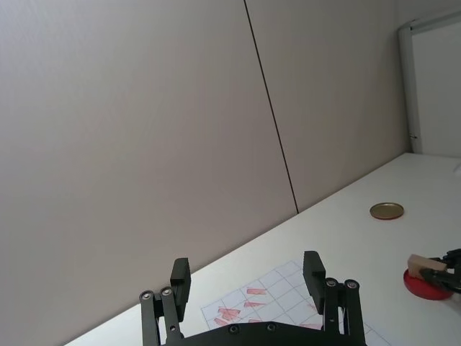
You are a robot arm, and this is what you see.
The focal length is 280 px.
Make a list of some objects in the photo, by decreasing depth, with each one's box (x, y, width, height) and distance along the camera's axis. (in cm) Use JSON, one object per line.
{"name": "gold jar lid", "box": [370, 203, 34, 17], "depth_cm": 60.2}
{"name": "white grid paper", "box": [202, 261, 189, 85], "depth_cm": 44.2}
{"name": "red round lid", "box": [403, 270, 50, 30], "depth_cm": 39.0}

